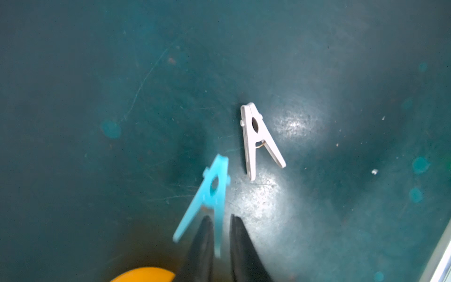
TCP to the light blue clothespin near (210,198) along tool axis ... 29 millimetres.
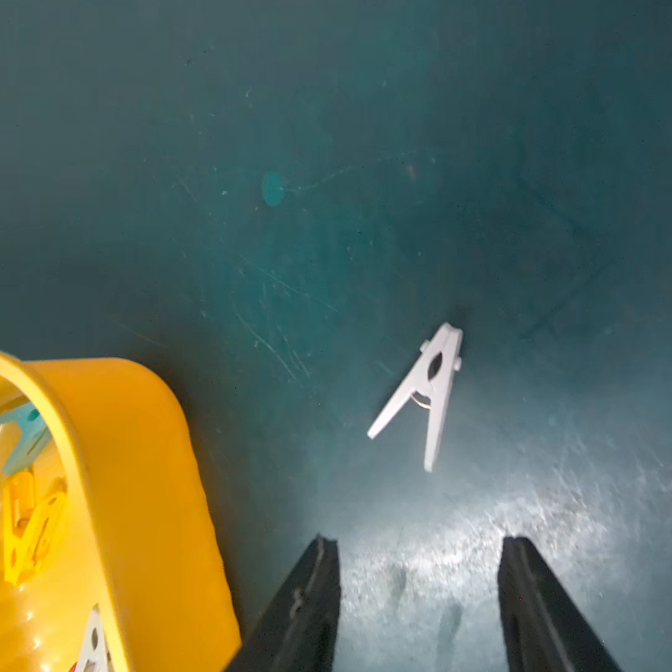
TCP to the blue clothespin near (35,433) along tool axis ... 120 millimetres.
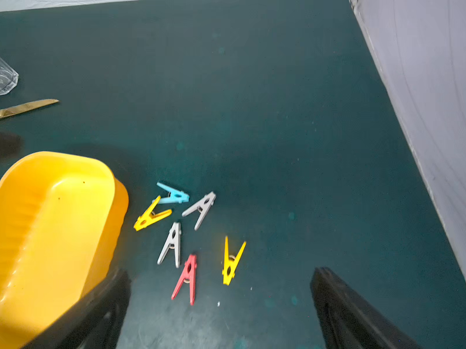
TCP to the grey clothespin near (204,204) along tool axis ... 192 millimetres.
